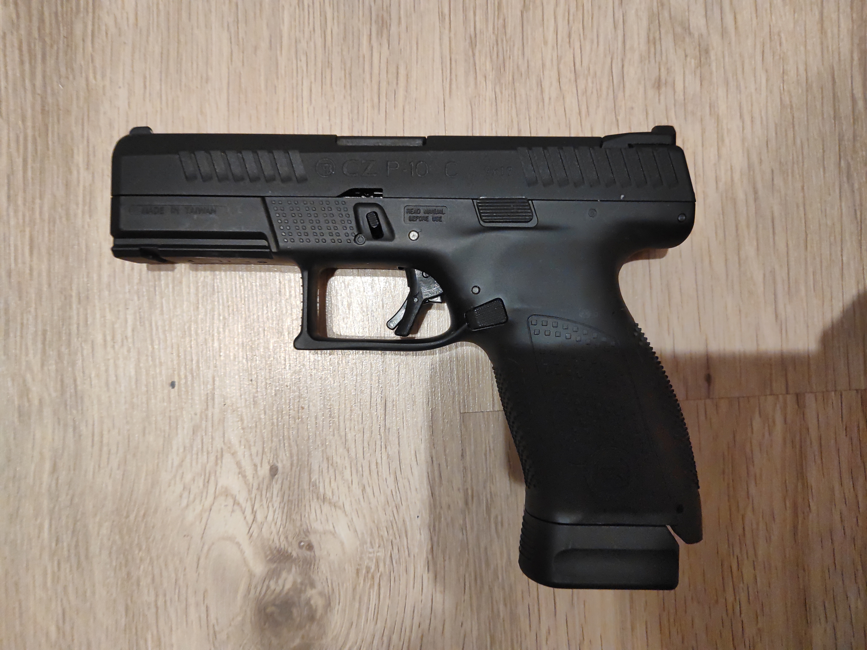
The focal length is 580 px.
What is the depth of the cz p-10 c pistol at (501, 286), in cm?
19.2
